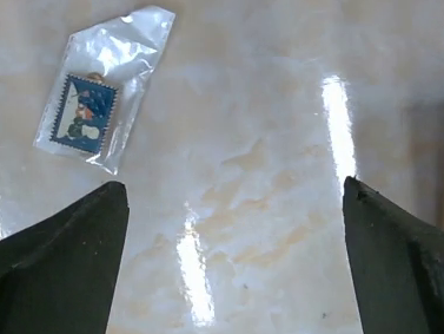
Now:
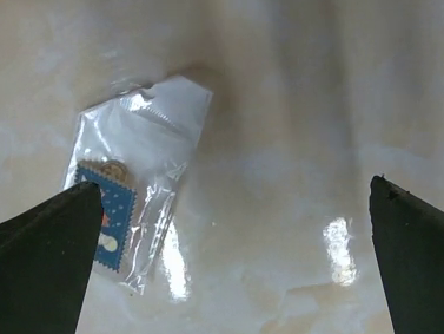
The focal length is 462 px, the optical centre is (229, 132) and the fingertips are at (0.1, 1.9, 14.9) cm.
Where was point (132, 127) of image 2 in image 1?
[112, 45]
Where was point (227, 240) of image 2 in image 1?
[179, 126]
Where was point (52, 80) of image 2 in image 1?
[47, 13]
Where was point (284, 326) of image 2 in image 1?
[219, 191]
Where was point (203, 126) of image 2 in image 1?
[166, 40]
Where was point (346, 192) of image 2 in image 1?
[257, 88]
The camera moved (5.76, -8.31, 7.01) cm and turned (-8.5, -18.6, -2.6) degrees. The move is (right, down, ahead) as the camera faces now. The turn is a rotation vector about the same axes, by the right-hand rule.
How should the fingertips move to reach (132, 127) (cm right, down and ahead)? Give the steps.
Match in image 1: (112, 45)
Lens distortion: small
Corrected for the turn = (112, 45) rotated by (8.5, 18.6, 2.6) degrees = (269, -28)
Disparity in y = -28 - 127 = -155 px
Pixels from centre = -28 - 132 = -160 px
Depth = (focal length * move down - pixels from centre * move ahead) / disparity = (462 * (-8.31) - (-160) * 7.01) / (-155) = (-3839.22 - (-1121.6)) / (-155) = -2717.62 / (-155) = 17.5 cm
Right of the camera = (x - centre x) * depth / focal length = (132 - 229) * 17.5 / 462 = -3.7 cm
Down from the camera = (y - centre y) * depth / focal length = (127 - 132) * 17.5 / 462 = -0.2 cm
From the fingertips = (right, down, depth) - fingertips = (-3.7, -0.2, 17.5) - (0.1, 1.9, 14.9) = (-3.8, -2.1, 2.6) cm
Between the fingers? no
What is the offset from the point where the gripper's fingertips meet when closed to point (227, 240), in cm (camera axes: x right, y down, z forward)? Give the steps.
Match in image 1: (179, 126)
Lens distortion: small
Corrected for the turn = (179, 126) rotated by (8.5, 18.6, 2.6) degrees = (333, 57)
Disparity in y = 57 - 240 = -183 px
Pixels from centre = 57 - 132 = -75 px
Depth = (focal length * move down - pixels from centre * move ahead) / disparity = (462 * (-8.31) - (-75) * 7.01) / (-183) = (-3839.22 - (-525.75)) / (-183) = -3313.47 / (-183) = 18.1 cm
Right of the camera = (x - centre x) * depth / focal length = (227 - 229) * 18.1 / 462 = -0.1 cm
Down from the camera = (y - centre y) * depth / focal length = (240 - 132) * 18.1 / 462 = 4.2 cm
From the fingertips = (right, down, depth) - fingertips = (-0.1, 4.2, 18.1) - (0.1, 1.9, 14.9) = (-0.2, 2.3, 3.2) cm
Between the fingers? no
